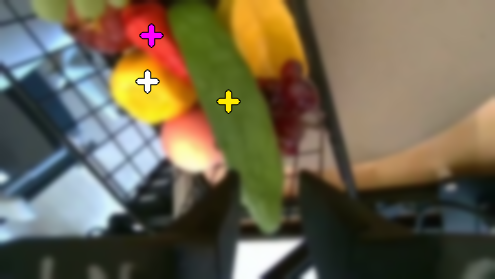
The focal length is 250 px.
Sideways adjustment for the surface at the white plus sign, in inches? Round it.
left 3
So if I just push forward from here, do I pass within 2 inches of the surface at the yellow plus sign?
yes
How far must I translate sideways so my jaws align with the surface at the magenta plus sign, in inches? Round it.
left 3
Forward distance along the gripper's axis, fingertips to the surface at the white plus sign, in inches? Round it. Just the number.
4
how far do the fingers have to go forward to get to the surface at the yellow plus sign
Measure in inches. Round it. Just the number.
2
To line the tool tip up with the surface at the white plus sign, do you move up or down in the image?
up
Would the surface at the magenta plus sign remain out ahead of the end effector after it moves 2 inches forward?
yes
